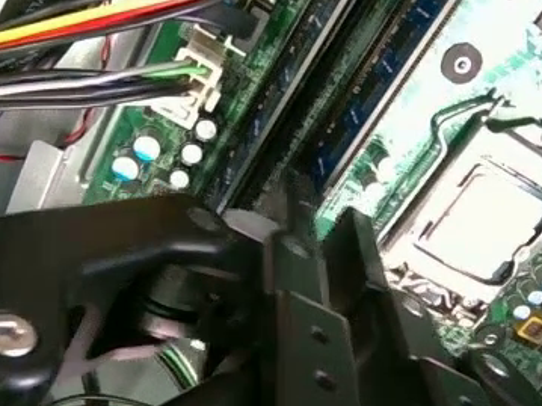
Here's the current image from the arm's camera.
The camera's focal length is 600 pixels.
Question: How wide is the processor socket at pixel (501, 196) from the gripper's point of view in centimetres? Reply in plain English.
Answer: Just about 6 centimeters.

